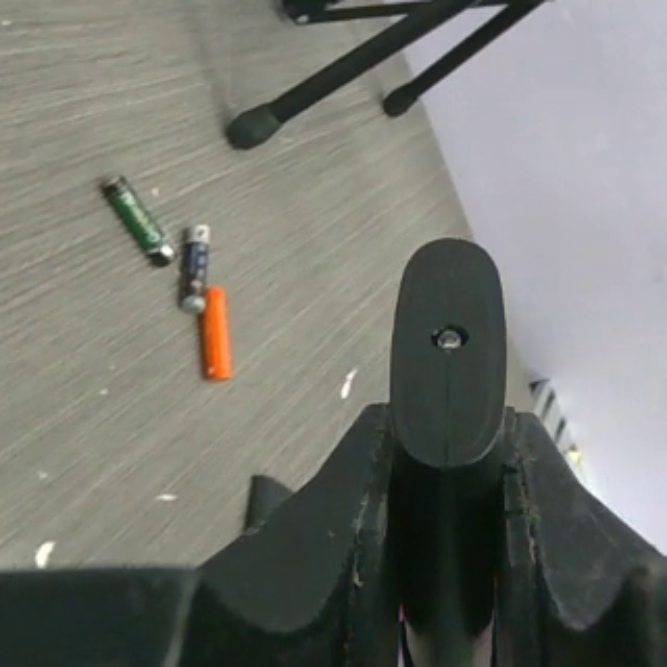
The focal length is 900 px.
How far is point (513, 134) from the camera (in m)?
0.764
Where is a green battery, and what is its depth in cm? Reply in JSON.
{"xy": [136, 217], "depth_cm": 38.2}
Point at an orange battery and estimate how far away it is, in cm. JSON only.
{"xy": [215, 332], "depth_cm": 40.9}
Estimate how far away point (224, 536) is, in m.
0.391
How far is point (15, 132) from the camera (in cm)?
34.2
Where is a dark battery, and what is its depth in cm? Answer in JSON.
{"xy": [196, 249], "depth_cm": 41.1}
